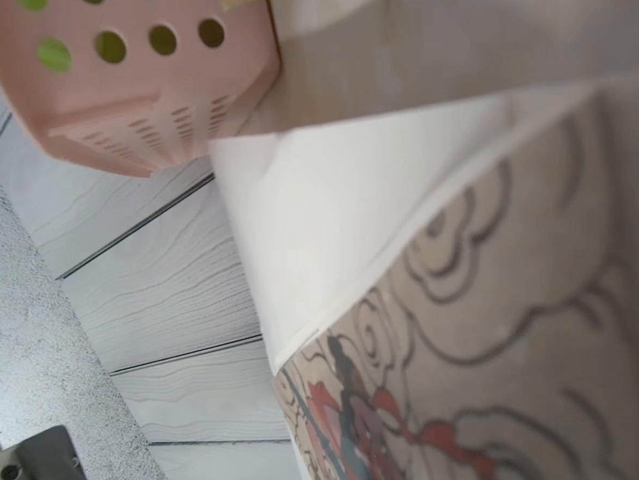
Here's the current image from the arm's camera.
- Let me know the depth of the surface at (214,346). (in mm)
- 487 millimetres from the camera.
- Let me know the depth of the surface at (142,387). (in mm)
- 478 millimetres from the camera.
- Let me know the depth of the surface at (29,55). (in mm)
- 103 millimetres from the camera.
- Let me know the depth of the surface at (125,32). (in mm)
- 111 millimetres from the camera.
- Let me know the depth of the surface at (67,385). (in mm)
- 444 millimetres from the camera.
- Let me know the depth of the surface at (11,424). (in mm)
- 430 millimetres from the camera.
